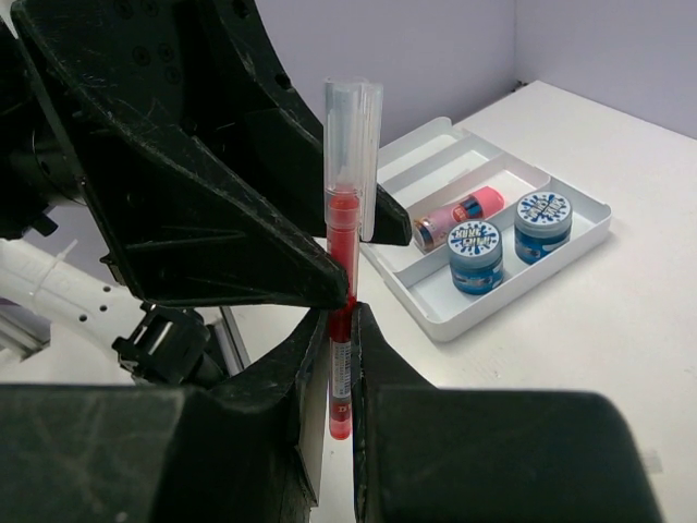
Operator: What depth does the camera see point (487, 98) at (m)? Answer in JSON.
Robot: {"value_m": 0.866}
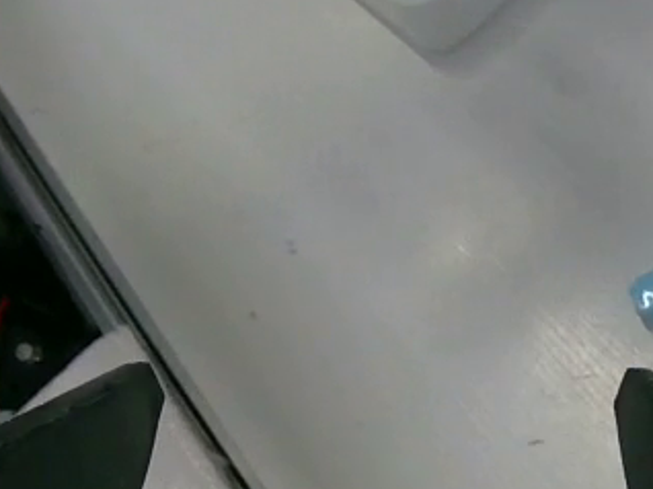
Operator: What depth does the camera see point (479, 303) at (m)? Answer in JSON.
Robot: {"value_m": 0.368}
